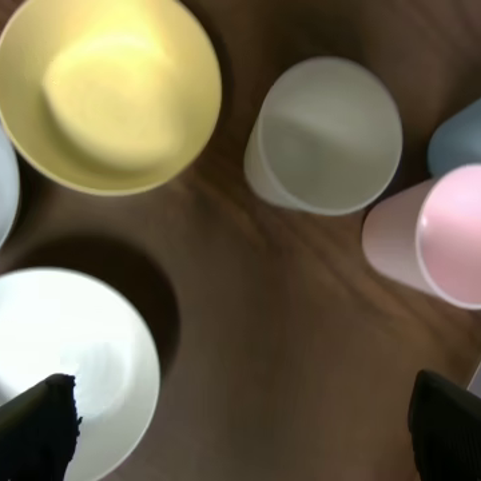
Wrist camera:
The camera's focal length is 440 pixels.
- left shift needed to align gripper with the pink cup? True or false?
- false
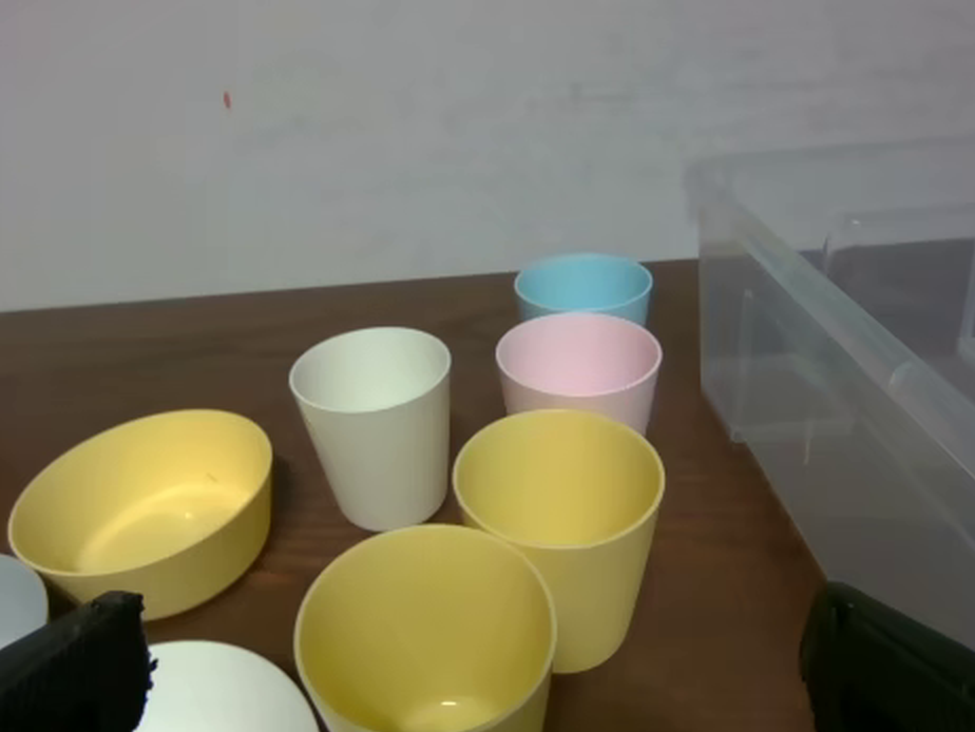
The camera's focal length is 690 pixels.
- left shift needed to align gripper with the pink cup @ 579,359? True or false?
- false
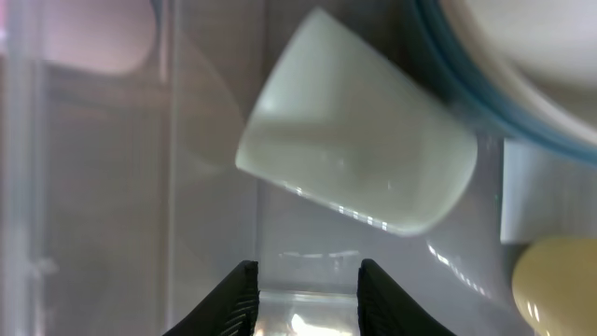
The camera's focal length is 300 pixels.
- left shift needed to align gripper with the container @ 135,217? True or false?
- true
